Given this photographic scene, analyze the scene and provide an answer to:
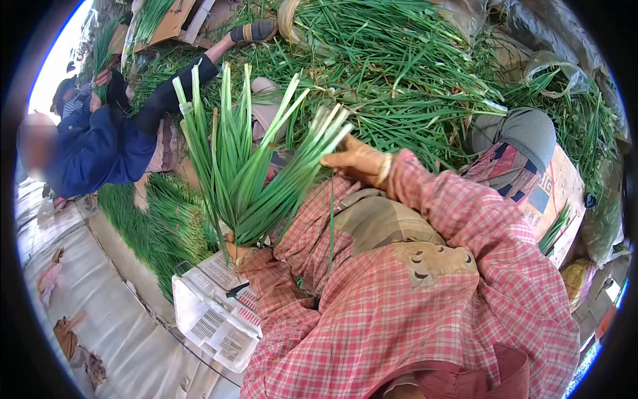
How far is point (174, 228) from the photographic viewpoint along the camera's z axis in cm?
74.4

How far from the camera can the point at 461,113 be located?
364mm

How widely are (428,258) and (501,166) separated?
232 mm

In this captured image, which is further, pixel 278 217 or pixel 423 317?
pixel 278 217

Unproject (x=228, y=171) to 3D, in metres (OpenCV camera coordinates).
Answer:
(-0.151, -0.045, 0.288)

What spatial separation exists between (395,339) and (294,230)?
237 mm

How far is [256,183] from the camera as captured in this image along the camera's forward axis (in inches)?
12.00

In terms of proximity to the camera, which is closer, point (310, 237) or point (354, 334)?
point (354, 334)

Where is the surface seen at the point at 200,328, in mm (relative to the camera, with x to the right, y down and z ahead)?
(-752, 763, 867)

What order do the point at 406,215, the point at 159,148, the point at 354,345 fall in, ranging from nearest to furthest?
the point at 354,345 → the point at 406,215 → the point at 159,148

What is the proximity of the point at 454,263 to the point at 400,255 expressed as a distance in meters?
0.06

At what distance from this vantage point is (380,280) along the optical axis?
7.81 inches

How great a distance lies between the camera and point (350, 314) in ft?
0.58

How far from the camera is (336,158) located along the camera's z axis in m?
0.30

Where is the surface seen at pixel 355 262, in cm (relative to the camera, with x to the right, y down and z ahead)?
(4.0, 8.7, 27.2)

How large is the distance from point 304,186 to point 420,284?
0.727 ft

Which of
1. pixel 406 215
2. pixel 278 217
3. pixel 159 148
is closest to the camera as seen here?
pixel 406 215

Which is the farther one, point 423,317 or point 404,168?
point 404,168

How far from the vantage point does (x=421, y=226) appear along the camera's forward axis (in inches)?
10.48

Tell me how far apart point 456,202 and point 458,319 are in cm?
16.6

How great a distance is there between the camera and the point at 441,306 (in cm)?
15.7

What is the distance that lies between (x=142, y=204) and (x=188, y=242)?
2.211ft

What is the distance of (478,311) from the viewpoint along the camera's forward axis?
0.483 ft
